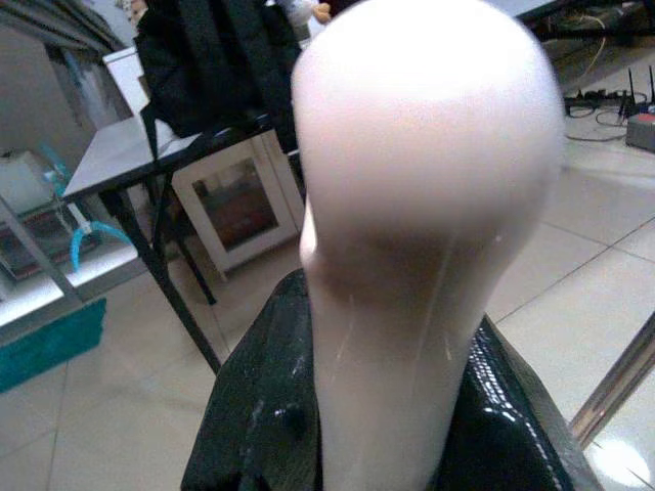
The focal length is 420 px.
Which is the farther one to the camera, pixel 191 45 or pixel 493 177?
pixel 191 45

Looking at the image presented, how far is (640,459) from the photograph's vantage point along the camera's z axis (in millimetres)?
686

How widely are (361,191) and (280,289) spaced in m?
0.04

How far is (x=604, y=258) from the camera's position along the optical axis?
1.04 meters

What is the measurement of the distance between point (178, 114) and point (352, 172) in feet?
2.42

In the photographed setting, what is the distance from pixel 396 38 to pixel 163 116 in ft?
2.49

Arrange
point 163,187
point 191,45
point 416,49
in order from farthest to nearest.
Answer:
point 163,187 > point 191,45 > point 416,49

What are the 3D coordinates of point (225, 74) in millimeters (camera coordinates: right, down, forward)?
(-157, -259, 629)

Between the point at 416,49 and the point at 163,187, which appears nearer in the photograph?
the point at 416,49

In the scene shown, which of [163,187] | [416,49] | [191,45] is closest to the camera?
[416,49]

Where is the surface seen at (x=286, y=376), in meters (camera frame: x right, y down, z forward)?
(-0.006, 0.018, 0.058)

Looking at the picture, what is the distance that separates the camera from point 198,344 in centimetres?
88.2

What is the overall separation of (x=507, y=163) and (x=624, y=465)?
2.813ft

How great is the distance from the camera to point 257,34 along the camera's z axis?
24.19 inches

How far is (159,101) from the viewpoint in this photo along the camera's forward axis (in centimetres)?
71.0

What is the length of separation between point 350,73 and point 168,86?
73.0 centimetres

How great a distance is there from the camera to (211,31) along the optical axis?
589 millimetres

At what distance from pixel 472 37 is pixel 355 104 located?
0.02 meters

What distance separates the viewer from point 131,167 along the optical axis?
0.70 meters

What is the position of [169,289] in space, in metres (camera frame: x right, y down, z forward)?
(-0.323, 0.087, 0.843)

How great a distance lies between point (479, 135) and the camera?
0.192ft

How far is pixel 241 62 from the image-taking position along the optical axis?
64.4 centimetres
